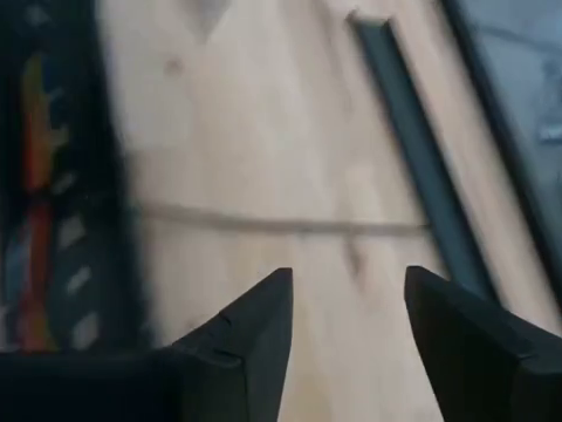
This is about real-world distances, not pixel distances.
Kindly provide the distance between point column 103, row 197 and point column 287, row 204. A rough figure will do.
4 inches
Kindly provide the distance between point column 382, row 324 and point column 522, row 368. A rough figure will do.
8 inches
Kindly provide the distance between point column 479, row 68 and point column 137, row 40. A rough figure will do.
14 inches
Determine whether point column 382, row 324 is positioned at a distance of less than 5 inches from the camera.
no
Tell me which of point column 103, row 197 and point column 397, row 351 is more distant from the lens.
point column 397, row 351
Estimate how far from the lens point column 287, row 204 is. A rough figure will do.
10 inches
